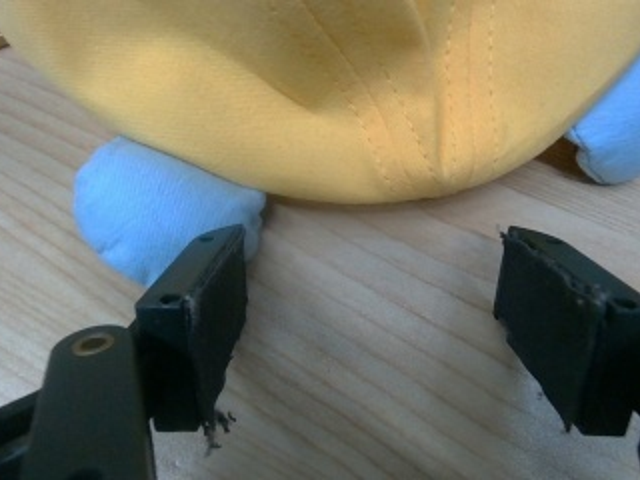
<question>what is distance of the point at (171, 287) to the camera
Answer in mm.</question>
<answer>approximately 68 millimeters</answer>
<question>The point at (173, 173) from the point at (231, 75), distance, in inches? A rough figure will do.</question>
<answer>approximately 1 inch</answer>
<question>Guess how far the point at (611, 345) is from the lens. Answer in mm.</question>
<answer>approximately 62 millimeters</answer>
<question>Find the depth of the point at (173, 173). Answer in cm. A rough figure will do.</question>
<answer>approximately 10 centimeters</answer>
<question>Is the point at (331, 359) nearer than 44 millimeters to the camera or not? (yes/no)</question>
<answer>no</answer>
